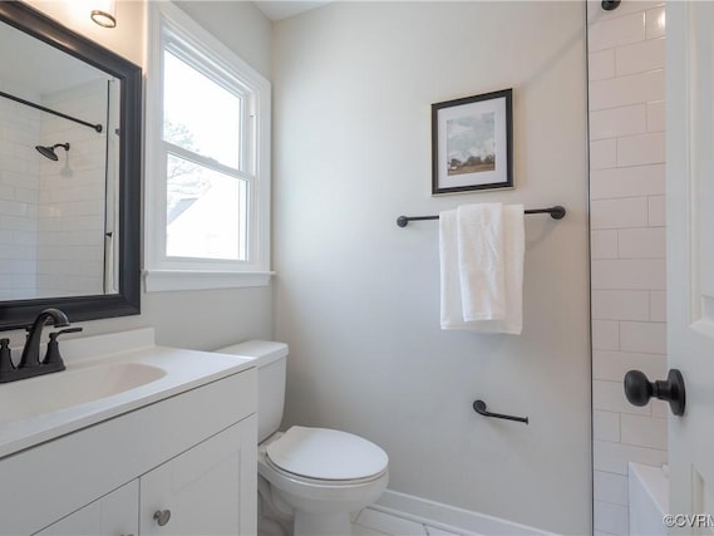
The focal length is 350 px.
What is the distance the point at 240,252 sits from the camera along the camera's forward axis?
1779 millimetres

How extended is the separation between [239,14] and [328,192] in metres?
0.95

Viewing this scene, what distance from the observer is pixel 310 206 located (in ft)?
6.00

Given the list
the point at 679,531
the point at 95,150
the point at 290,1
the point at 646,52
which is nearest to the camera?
the point at 679,531

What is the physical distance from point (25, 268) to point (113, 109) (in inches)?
23.0

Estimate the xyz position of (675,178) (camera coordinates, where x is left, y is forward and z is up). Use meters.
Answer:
(-0.46, 0.54, 0.13)

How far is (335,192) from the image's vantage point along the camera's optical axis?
5.83 feet

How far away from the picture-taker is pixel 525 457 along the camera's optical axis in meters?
1.46

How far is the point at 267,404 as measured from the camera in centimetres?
148

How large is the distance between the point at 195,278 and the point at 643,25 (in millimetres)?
1920

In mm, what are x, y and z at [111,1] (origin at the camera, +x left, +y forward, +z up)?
(765, 1059, 826)

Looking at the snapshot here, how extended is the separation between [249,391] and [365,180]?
3.63 ft

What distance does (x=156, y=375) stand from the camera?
3.12 feet

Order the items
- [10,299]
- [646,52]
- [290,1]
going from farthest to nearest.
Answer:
[290,1], [646,52], [10,299]

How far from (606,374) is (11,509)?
1.67 metres

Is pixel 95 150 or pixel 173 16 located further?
pixel 173 16

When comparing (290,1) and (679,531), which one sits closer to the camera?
(679,531)

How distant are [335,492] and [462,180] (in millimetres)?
1290

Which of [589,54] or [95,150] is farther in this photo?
[589,54]

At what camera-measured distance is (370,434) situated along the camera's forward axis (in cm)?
170

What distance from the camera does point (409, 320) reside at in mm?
1634

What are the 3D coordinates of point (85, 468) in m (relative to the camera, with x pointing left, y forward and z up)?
(0.48, 0.61, -0.36)

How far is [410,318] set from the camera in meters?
1.63
